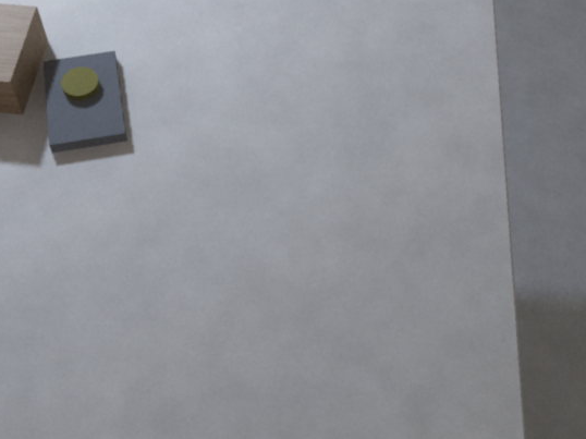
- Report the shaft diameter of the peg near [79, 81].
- 3.6 cm
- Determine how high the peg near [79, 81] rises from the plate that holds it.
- 0.8 cm
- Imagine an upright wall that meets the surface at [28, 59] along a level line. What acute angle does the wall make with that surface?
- 0 degrees
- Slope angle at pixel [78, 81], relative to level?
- 0 degrees
